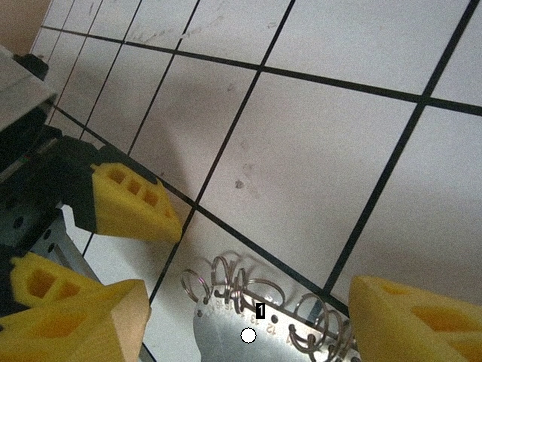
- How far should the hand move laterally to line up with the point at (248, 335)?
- right by 0.2 cm
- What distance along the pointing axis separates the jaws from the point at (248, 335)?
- 3.5 cm
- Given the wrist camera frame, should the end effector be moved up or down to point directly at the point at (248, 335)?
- down
